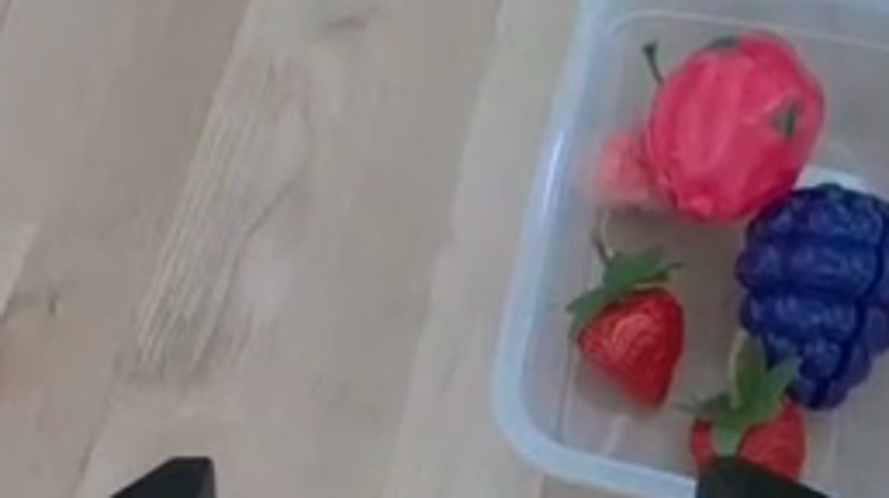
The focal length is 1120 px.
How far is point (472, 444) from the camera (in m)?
0.348
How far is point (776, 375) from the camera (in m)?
0.313
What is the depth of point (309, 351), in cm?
36.7
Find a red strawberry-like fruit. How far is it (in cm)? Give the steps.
Pixel: (624, 316)
Endpoints: (626, 254), (626, 389)
Apparent span = 389 - 254 = 135 px
Real span ≈ 4.1 cm
Distance from the camera = focal length * real span / apparent span = 1120 * 4.1 / 135 = 34.0 cm
